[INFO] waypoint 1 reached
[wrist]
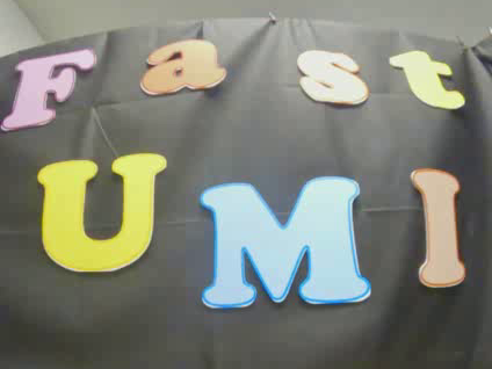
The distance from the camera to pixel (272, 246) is 87cm.
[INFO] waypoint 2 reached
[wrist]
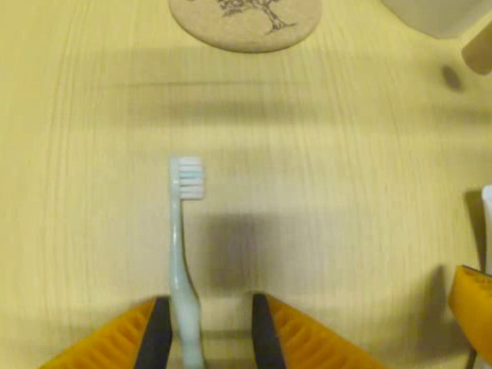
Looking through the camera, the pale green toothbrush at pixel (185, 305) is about 15cm away.
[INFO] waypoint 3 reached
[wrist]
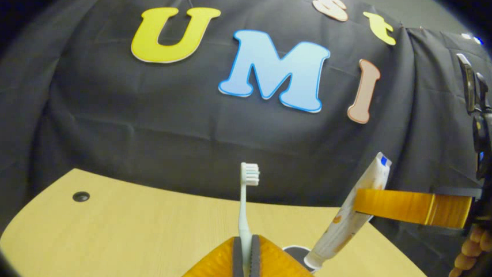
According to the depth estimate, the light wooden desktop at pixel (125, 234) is 29cm from the camera.
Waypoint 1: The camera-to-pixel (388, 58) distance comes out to 120cm.
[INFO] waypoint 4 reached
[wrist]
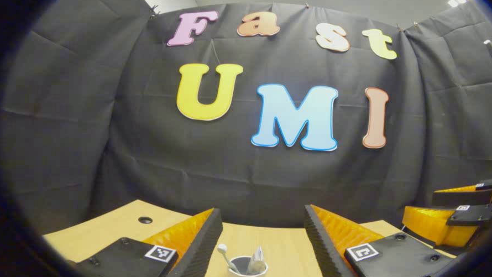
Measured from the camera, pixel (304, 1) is 143cm away.
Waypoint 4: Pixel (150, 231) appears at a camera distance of 47cm.
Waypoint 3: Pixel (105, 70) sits 56cm from the camera.
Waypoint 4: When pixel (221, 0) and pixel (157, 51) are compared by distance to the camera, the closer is pixel (157, 51).
